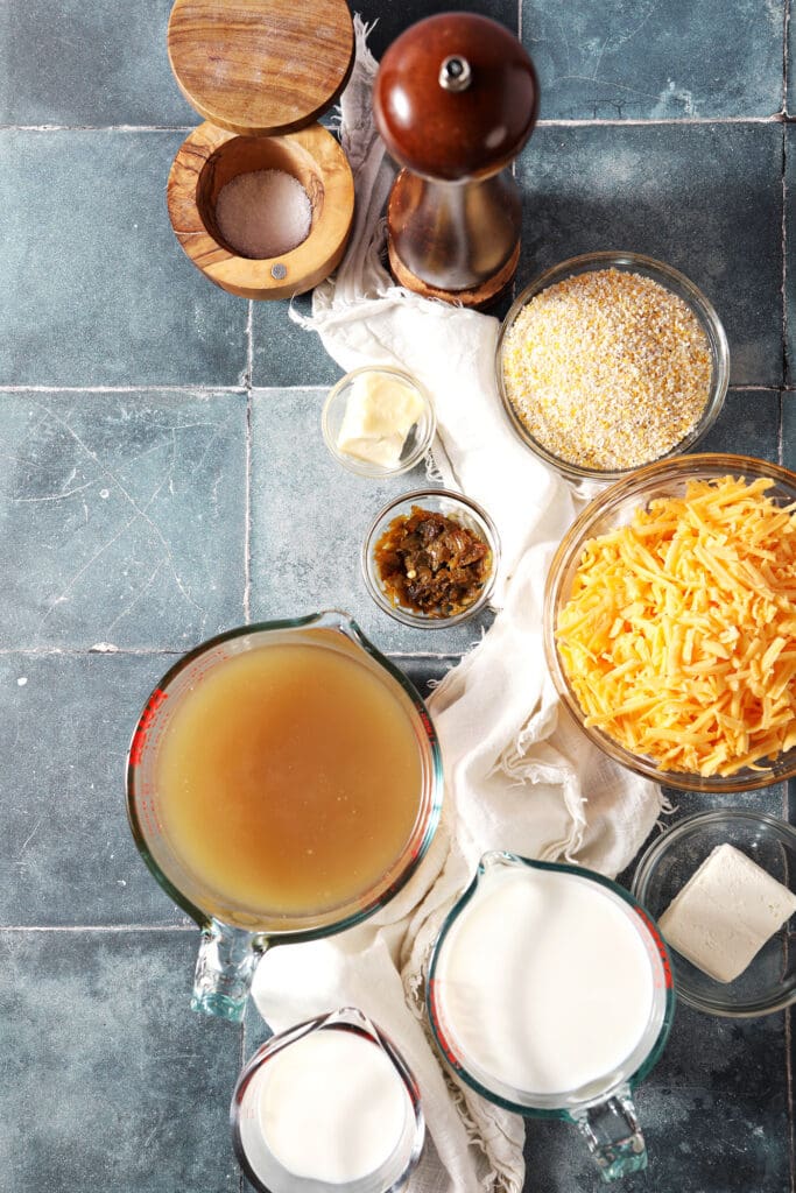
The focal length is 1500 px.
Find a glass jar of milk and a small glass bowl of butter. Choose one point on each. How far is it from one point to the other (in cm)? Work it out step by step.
Glass jar of milk: pixel (554, 999), depth ≈ 73.9 cm
Small glass bowl of butter: pixel (379, 421), depth ≈ 80.7 cm
Gap in the image plane ≈ 30.5 cm
Depth gap = 80.7 − 73.9 = 6.8 cm
Total distance = √(gap in the image plane² + depth gap²) = √(30.5² + 6.8²) = 31.2 cm
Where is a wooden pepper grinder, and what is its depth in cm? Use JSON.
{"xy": [455, 153], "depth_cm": 68.2}
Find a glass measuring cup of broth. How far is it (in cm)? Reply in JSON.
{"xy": [281, 790], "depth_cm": 69.2}
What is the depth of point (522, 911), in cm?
74.0
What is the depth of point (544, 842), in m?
0.79
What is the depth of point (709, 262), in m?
0.85
